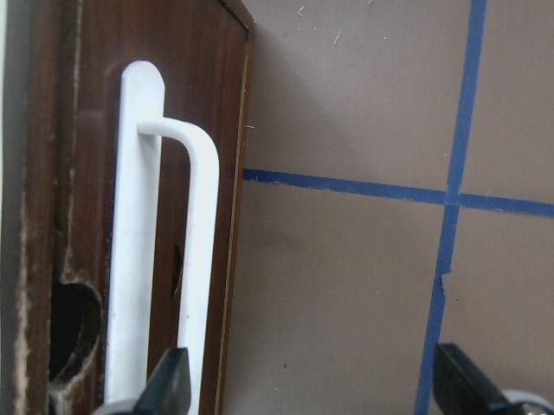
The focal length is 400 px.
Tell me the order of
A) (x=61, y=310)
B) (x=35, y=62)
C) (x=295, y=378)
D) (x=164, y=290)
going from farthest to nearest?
(x=295, y=378) → (x=164, y=290) → (x=61, y=310) → (x=35, y=62)

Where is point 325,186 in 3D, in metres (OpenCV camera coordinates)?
(0.033, -0.014, 0.308)

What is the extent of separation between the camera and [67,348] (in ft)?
0.50

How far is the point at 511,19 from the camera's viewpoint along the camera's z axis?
0.27 m

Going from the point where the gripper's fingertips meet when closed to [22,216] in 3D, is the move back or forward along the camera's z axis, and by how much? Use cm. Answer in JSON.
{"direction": "back", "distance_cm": 3.8}

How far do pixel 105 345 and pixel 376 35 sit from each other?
26.1 cm

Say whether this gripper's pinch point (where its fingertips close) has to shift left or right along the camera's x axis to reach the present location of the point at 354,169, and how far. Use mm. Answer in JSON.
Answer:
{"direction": "right", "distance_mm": 44}

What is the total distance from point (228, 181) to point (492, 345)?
0.746 feet

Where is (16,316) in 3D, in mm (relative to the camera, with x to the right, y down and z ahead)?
(-84, 35, 125)

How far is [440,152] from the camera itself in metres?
0.29

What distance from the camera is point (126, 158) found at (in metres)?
0.16

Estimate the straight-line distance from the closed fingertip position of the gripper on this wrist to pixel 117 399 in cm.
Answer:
8.3

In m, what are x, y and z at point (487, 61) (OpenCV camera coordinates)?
(0.141, -0.098, 0.274)

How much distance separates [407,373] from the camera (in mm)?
305

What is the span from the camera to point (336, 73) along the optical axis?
299 mm

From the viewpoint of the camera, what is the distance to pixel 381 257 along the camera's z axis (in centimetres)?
30.2

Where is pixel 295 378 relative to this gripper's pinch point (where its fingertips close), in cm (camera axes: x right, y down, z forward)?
(0.0, 8.2, 16.6)

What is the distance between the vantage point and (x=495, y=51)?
0.893 ft

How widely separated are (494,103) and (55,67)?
0.871ft

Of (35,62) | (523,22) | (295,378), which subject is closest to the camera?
(35,62)

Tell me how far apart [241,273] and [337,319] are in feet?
0.28

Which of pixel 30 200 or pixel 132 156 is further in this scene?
pixel 132 156

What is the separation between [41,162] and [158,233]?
0.07 meters

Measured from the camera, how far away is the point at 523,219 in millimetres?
277

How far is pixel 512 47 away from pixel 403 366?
0.24 meters

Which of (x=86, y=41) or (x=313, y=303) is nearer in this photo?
(x=86, y=41)

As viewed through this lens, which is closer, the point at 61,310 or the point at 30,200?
the point at 30,200
